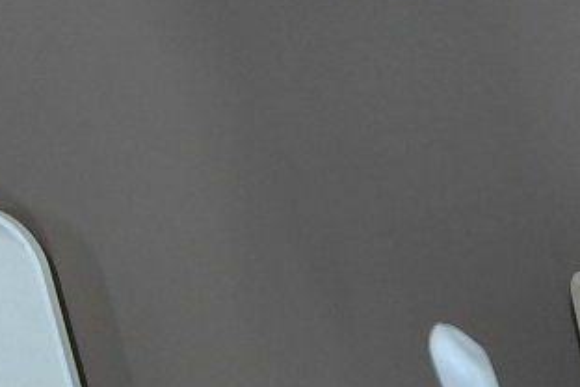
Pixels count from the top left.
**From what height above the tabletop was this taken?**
0.313m.

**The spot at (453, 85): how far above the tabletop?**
0.000m.

